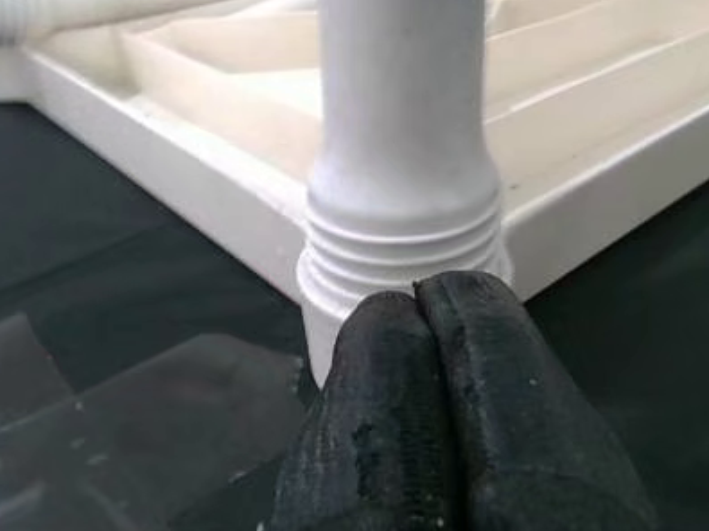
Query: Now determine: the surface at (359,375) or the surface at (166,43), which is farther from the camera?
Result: surface at (166,43)
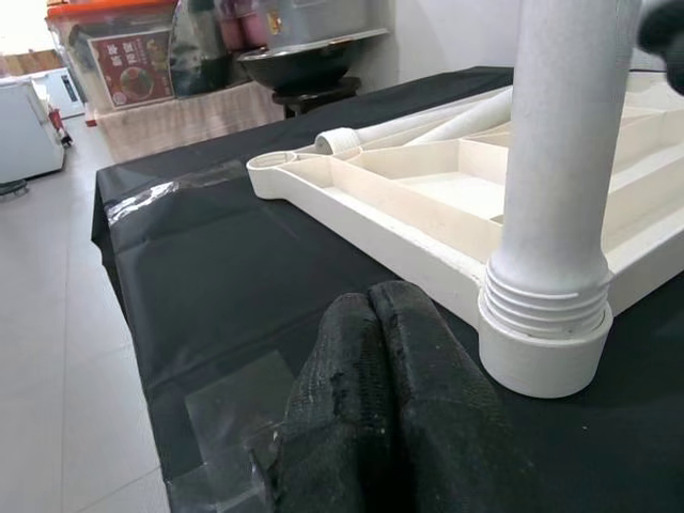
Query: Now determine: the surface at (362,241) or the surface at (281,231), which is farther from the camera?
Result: surface at (281,231)
